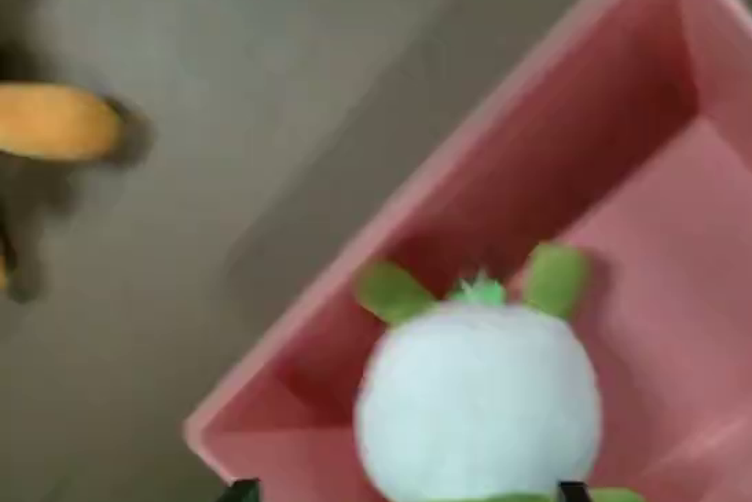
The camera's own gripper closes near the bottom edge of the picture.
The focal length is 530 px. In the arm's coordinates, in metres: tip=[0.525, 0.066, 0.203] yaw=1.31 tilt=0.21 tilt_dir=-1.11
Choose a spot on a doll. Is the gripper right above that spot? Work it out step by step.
Doll: pixel (476, 410)
Going straight down, the gripper lands at: (455, 371)
Error right in the picture ≈ 0.010 m
Error up in the picture ≈ -0.015 m
Picture right, in the arm's axes = (cos(yaw), sin(yaw)) = (cos(1.31), sin(1.31)) = (0.258, 0.966)
Picture up, in the arm's axes = (-sin(yaw), cos(yaw)) = (-0.966, 0.258)
Move = error right × picture right + error up × picture up = 0.010 × (0.258, 0.966) + (-0.015) × (-0.966, 0.258) = (0.017, 0.006) m
Target = tip + move = (0.525, 0.066) + (0.017, 0.006) = (0.542, 0.072) m
Length of the move = √(0.017² + 0.006²) = 0.018 m
Lined up (within 0.02 m)? 0.018 < 0.02, so yes
